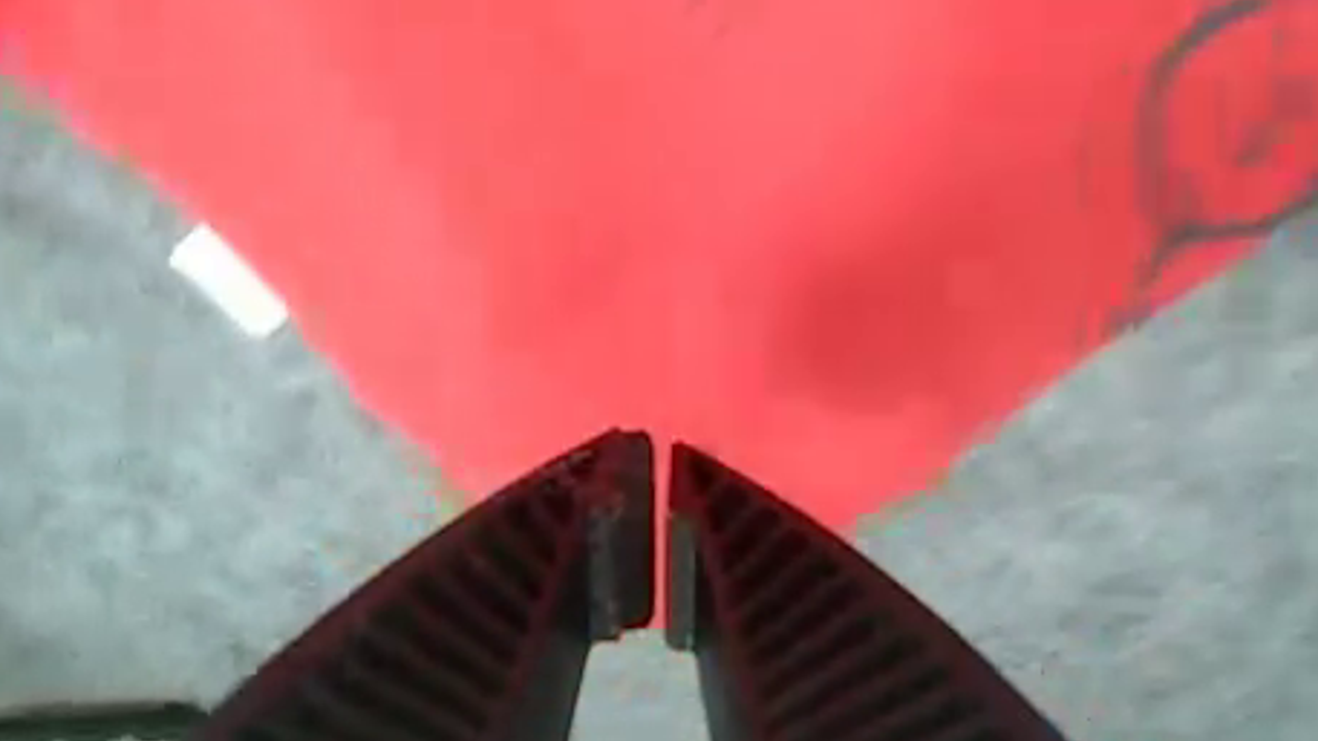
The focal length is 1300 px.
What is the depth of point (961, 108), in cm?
15.8
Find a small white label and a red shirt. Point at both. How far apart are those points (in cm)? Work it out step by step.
Small white label: pixel (232, 281), depth ≈ 18.5 cm
Red shirt: pixel (748, 1), depth ≈ 15.3 cm
Difference in the image plane ≈ 8.1 cm
Depth difference = 18.5 - 15.3 = 3.2 cm
Straight-line distance = √(difference in the image plane² + depth difference²) = √(8.1² + 3.2²) = 8.7 cm
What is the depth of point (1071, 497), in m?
0.192
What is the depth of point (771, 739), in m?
0.090
